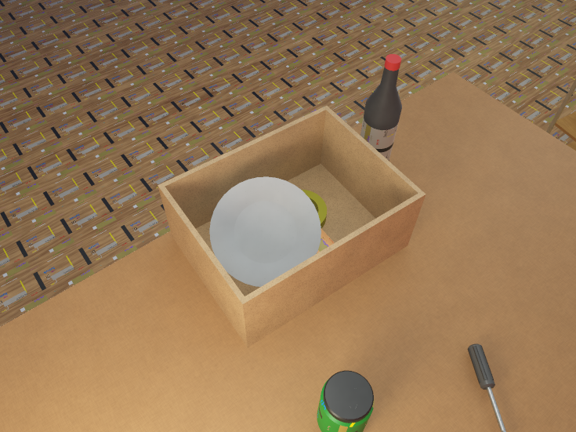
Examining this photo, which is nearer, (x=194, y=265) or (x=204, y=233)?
(x=194, y=265)

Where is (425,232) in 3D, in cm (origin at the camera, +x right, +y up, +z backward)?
(29.7, -3.5, -111.1)

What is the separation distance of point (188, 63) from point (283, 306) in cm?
204.0

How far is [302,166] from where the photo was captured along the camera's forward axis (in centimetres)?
118.8

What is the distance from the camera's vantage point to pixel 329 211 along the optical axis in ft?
3.734

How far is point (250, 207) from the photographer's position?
0.997 m

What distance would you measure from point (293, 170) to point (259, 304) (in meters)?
0.416

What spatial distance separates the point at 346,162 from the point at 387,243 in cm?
21.5

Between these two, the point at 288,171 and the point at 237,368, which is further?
the point at 288,171

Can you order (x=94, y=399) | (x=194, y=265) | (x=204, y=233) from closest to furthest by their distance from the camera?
(x=94, y=399) < (x=194, y=265) < (x=204, y=233)

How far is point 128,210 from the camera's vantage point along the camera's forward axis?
6.761 ft

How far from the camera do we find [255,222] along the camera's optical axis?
3.258 feet

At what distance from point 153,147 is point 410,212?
1.576 meters

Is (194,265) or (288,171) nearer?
(194,265)

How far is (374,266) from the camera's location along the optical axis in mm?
1055

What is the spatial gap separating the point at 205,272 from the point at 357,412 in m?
0.369

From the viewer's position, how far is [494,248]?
3.573ft

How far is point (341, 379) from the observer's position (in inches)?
31.02

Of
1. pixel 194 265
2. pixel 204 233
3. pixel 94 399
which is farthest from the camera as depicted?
pixel 204 233

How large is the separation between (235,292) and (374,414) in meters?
0.320

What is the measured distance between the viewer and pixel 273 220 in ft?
3.266

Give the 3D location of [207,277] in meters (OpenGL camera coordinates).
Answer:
(-0.151, -0.114, -0.961)

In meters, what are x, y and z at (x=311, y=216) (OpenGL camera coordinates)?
(0.045, 0.000, -0.992)
